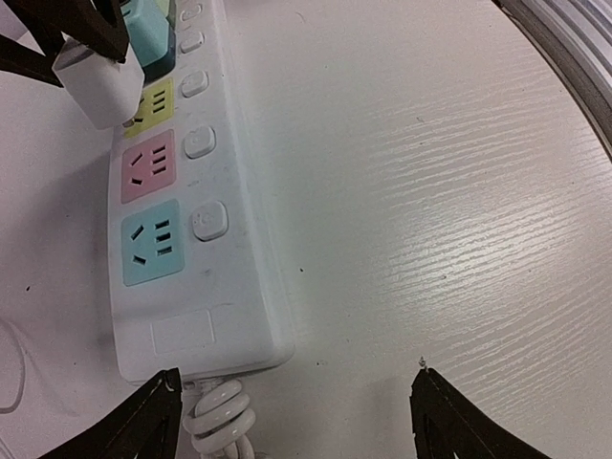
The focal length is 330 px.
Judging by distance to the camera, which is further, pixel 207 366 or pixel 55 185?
pixel 55 185

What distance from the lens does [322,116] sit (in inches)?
6.77

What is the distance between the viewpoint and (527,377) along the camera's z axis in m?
0.109

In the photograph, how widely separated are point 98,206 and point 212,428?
0.160 metres

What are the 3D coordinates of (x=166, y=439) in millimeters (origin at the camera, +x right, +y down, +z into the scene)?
(-39, 65, 79)

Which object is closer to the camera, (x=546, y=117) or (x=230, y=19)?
(x=546, y=117)

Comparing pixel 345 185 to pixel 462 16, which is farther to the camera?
pixel 462 16

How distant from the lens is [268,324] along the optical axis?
0.113m

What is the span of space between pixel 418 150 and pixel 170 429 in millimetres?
159

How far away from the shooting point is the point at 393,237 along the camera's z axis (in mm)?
143

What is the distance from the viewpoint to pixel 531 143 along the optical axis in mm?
141

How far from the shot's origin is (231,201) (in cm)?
13.2

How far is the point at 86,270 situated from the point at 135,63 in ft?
0.422

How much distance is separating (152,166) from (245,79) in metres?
0.087

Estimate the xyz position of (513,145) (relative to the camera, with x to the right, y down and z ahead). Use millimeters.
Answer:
(114, -41, 143)

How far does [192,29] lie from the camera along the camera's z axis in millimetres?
181

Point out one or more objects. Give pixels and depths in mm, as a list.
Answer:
- yellow socket [153,106]: 163 mm

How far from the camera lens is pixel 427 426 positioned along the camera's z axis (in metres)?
0.080
